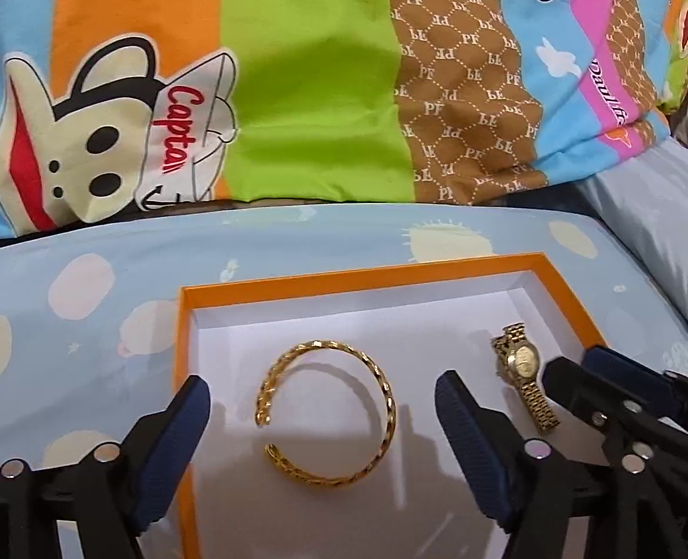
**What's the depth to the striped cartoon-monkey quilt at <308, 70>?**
24.6 centimetres

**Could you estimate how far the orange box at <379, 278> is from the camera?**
17.9 centimetres

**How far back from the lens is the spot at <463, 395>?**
9.9 centimetres

